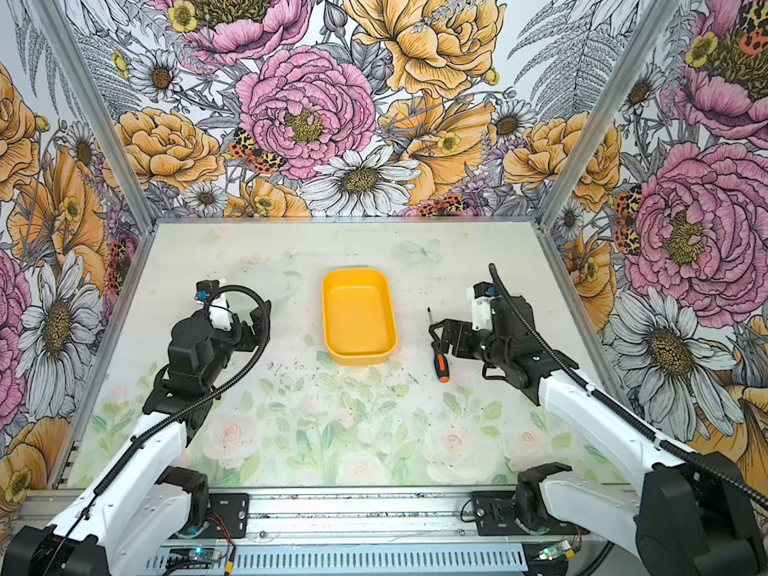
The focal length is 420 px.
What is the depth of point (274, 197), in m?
1.224
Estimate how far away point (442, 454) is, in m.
0.828
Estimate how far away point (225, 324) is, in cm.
70.2
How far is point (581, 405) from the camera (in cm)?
53.7
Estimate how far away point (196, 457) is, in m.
0.820
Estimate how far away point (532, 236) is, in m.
1.219
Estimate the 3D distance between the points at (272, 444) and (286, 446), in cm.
2.9
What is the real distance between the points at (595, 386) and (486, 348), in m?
0.194
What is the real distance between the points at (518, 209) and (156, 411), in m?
1.121
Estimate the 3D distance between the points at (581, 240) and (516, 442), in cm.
58.2
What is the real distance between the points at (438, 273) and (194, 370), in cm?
71.9
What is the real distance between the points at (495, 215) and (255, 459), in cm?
96.0
